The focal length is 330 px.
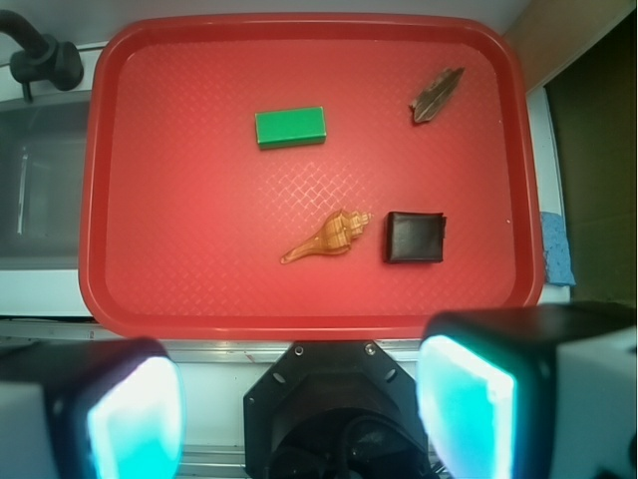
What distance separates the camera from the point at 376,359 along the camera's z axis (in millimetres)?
273

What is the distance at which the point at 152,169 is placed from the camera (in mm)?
301

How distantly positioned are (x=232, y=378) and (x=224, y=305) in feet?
0.212

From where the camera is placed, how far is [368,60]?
0.316 m

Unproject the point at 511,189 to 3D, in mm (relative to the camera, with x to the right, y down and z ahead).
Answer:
(198, -52, 303)

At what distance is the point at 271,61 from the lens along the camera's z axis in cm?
31.4

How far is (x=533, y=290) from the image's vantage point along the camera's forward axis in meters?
0.283

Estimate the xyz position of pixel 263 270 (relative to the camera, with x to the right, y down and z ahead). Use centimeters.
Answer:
(-3.5, 2.4, 29.4)

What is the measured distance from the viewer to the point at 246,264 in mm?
294

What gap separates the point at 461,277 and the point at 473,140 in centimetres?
13.3

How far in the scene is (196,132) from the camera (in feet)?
1.001

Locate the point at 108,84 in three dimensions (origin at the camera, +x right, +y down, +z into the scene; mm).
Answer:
(-186, -153, 300)

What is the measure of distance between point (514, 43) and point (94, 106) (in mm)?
415

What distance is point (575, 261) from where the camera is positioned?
296 mm

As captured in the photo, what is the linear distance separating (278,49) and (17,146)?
278mm

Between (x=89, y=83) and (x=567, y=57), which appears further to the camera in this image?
(x=89, y=83)

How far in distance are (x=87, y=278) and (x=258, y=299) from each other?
0.492 ft

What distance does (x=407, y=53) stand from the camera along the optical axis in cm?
31.8

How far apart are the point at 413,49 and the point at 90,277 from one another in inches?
14.69

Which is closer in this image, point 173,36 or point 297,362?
point 297,362
